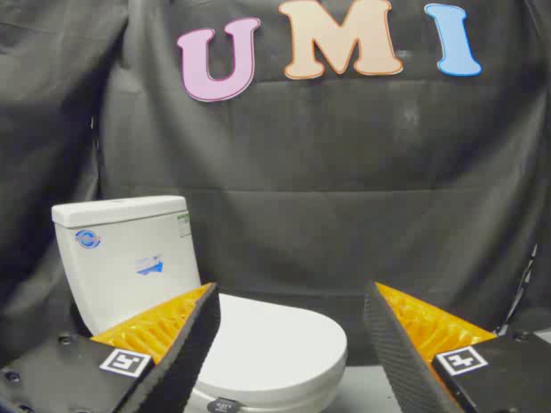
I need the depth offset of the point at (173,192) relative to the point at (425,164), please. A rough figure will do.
137 millimetres.

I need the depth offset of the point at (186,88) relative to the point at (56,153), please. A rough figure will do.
143 millimetres.

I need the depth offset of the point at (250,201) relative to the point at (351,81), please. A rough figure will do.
128 millimetres.

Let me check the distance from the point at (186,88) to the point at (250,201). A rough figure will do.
454 millimetres.

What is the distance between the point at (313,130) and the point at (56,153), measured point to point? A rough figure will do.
770 millimetres.

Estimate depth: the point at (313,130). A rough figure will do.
776 millimetres.

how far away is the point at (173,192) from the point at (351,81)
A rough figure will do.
654 millimetres.

